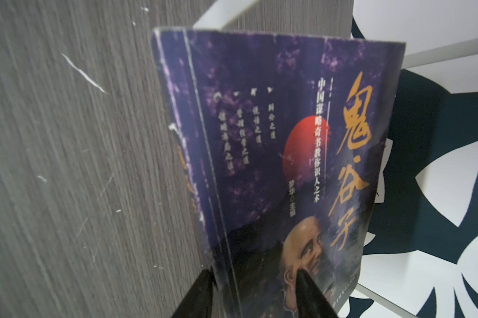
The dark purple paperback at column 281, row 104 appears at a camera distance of 7cm.
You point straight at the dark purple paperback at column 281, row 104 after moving 1cm right and 8cm up.
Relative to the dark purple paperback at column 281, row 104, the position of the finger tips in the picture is lower.
